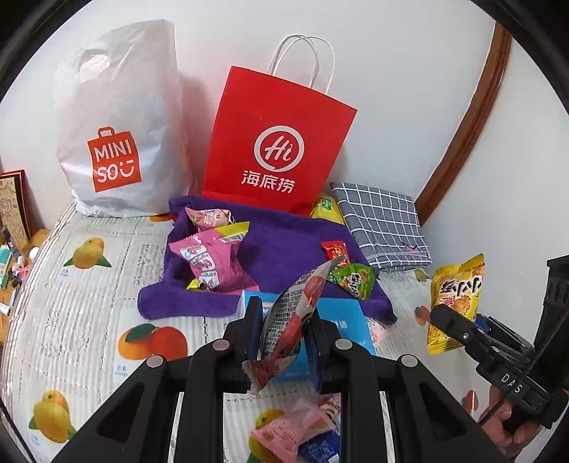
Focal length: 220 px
Of the spot at (226, 315) and the purple towel at (285, 246), the one nearer the lens is the spot at (226, 315).
Going straight from the purple towel at (285, 246) to the spot at (181, 340) covers 9.6 in.
Depth-wise, of the red-and-silver snack packet at (297, 317) and the spot at (181, 340), the nearer is the red-and-silver snack packet at (297, 317).
The spot at (339, 353) lies at roughly 2.7 in from the camera.
Of the spot at (333, 83) and the spot at (252, 325), the camera is closer to the spot at (252, 325).
The z-distance from the camera to the spot at (407, 185) is 23.6 in.
The actual distance between the spot at (333, 83) and the red-and-silver snack packet at (297, 317) is close to 18.5 in.
The spot at (248, 433) lies at roughly 6.2 in from the camera.
